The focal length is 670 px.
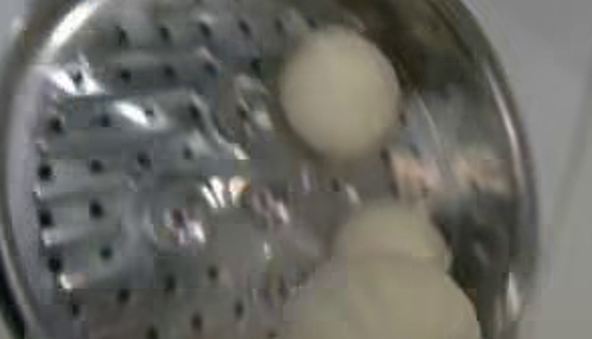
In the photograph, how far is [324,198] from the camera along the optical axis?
16.30 inches

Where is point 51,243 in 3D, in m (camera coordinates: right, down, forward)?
(-0.120, 0.037, 0.338)

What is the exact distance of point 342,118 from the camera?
0.381m

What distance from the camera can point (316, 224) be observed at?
407 millimetres

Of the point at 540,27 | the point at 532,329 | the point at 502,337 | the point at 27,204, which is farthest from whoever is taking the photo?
the point at 540,27

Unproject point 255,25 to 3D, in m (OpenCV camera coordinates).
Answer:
(-0.024, -0.088, 0.419)

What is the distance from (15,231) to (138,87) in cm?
10.1

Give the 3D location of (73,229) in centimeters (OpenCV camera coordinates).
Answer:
(-11.1, 3.1, 34.4)

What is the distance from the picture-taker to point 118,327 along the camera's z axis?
1.129 ft

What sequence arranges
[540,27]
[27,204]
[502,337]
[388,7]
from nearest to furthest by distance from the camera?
1. [27,204]
2. [502,337]
3. [388,7]
4. [540,27]

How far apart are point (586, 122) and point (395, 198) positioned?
1.405 feet

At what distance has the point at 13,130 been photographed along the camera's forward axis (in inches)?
13.07

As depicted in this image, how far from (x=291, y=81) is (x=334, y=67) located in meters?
0.028

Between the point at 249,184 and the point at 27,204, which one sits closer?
the point at 27,204

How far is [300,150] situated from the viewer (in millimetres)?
414

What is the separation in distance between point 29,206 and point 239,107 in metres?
0.129

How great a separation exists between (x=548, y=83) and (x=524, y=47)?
0.164ft

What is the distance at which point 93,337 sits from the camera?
13.28 inches

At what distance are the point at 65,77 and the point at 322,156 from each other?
0.492ft

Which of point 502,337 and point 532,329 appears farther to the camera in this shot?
point 532,329

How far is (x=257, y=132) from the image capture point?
40.4 cm

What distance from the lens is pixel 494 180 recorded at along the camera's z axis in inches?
16.37
